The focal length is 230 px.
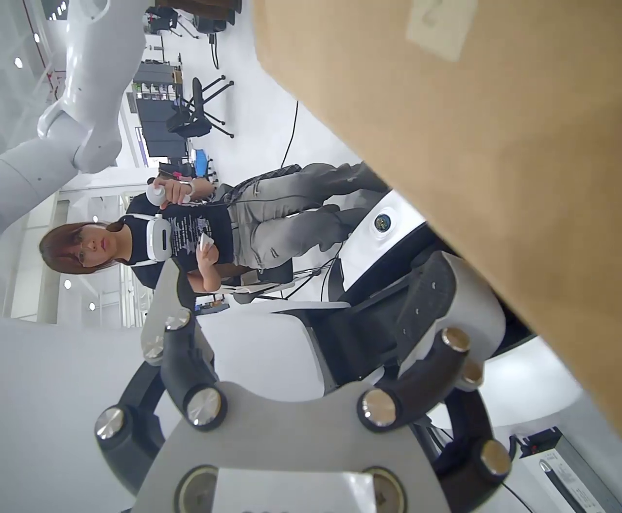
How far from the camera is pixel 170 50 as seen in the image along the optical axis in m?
3.75

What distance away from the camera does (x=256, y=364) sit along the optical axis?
0.968 ft

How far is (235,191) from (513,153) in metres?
1.03

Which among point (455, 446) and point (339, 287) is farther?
point (339, 287)

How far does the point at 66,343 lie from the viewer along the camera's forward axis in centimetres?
23.0

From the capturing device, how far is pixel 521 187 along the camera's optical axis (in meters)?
0.07

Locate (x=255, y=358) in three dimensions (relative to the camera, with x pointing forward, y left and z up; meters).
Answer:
(0.299, 0.068, -0.146)

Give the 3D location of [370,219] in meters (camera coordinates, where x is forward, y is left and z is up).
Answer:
(0.650, -0.178, 0.077)

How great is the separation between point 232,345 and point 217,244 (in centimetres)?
69.3

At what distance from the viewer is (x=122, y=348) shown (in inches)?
9.86

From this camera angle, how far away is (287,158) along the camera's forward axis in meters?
1.71

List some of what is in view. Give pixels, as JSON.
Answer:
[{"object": "box wall", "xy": [485, 122]}]

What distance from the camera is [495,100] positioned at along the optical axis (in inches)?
2.76

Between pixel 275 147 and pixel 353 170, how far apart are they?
1.21 meters

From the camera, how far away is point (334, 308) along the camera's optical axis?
0.62 meters

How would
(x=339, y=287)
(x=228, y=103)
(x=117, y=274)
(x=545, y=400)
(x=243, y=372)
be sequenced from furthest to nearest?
(x=117, y=274) > (x=228, y=103) > (x=339, y=287) > (x=545, y=400) > (x=243, y=372)

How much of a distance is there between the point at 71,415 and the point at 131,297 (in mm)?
4704

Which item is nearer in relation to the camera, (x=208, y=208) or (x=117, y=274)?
(x=208, y=208)
